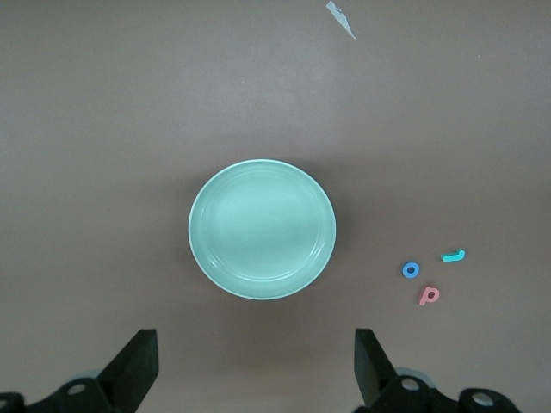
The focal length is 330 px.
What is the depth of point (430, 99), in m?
0.43
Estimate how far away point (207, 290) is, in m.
0.49
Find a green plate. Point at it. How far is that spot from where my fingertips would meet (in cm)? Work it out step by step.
Where the fingertips would meet: pixel (257, 336), depth ~ 16.4 cm
Green plate: pixel (263, 228), depth ~ 46.9 cm
Forward = object depth - fingertip depth = 46.9 - 16.4 = 30.5 cm
Right of the fingertips ~ -1.1 cm
Down from the fingertips ~ -3.7 cm
Distance = sqrt(forward**2 + right**2 + down**2) = sqrt(30.5**2 + (-1.1)**2 + (-3.7)**2) = 30.7 cm
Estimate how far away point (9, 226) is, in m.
0.46
